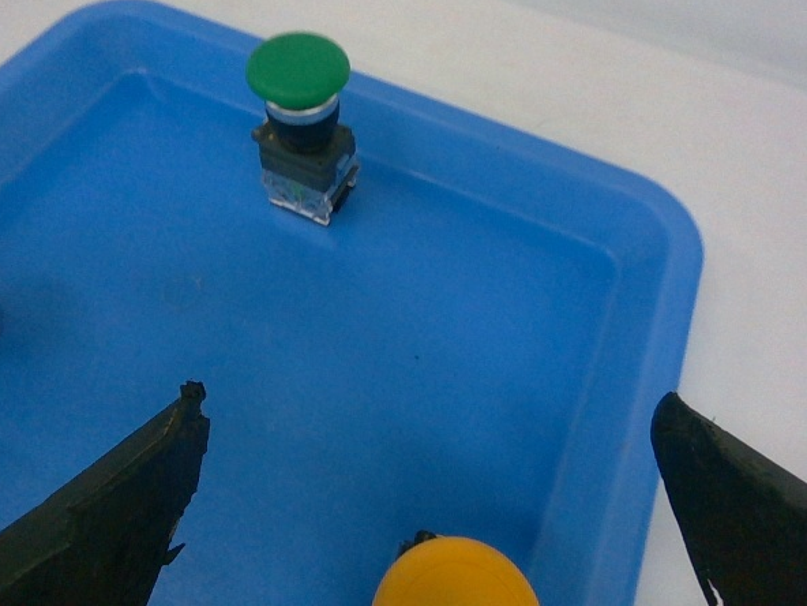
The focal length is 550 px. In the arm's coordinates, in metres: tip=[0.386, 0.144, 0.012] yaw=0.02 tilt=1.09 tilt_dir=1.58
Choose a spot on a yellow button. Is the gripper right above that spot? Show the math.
Yellow button: pixel (455, 572)
Going straight down, the gripper lands at: (399, 521)
Offset right in the image ≈ 0.008 m
Offset up in the image ≈ -0.022 m
Image right, in the arm's axes = (cos(yaw), sin(yaw)) = (cos(0.02), sin(0.02)) = (1.000, 0.020)
Image up, in the arm's axes = (-sin(yaw), cos(yaw)) = (-0.020, 1.000)
Move = offset right × image right + offset up × image up = 0.008 × (1.000, 0.020) + (-0.022) × (-0.020, 1.000) = (0.008, -0.022) m
New position = tip + move = (0.386, 0.144) + (0.008, -0.022) = (0.394, 0.122) m
Distance to move = √(0.008² + (-0.022)²) = 0.023 m
Lined up (within 0.02 m)? 0.023 ≥ 0.02, so no
